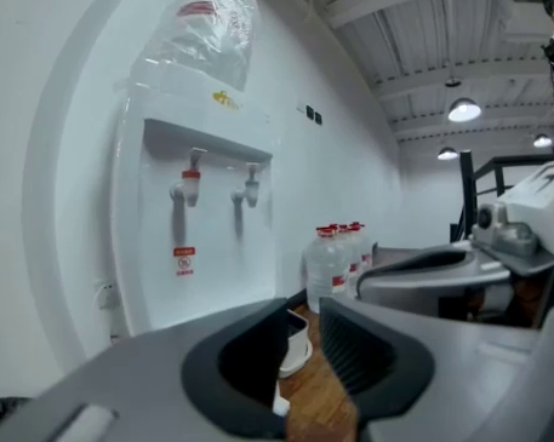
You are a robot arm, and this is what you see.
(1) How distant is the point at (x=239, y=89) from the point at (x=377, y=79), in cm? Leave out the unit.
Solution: 329
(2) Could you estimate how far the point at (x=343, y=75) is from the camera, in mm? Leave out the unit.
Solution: 1680
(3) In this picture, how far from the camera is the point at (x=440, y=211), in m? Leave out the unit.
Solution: 3.13
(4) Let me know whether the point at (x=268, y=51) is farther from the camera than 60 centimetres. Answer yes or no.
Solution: Yes.
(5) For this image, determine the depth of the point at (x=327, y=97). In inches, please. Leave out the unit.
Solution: 55
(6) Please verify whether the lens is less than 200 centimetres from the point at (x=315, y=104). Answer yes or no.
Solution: Yes.
